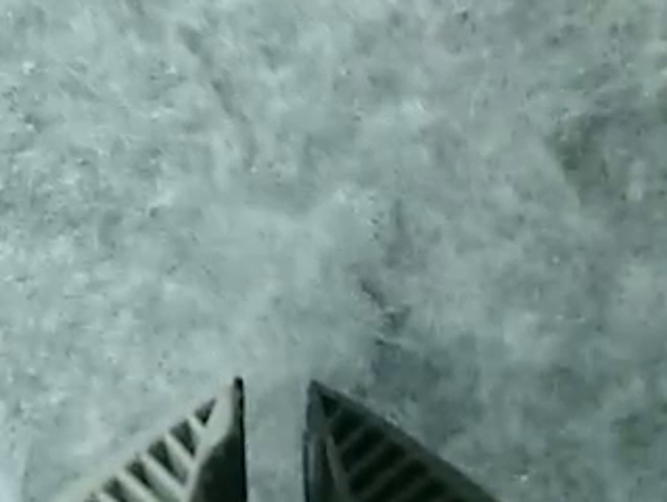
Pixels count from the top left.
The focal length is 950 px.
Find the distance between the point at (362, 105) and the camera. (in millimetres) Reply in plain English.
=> The camera is separated from the point at (362, 105) by 148 millimetres.
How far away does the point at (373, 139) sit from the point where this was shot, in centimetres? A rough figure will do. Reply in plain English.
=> Relative to the camera, the point at (373, 139) sits at a depth of 15 centimetres.
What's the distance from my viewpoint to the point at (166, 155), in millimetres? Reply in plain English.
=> From the lens, the point at (166, 155) is about 148 millimetres away.
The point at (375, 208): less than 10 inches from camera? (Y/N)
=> Y
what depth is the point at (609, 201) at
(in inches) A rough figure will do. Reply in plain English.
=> The point at (609, 201) lies at roughly 6 inches from the camera.
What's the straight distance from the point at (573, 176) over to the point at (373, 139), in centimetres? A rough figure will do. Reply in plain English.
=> In the real scene, the point at (573, 176) and the point at (373, 139) are separated by 3 centimetres, point to point.
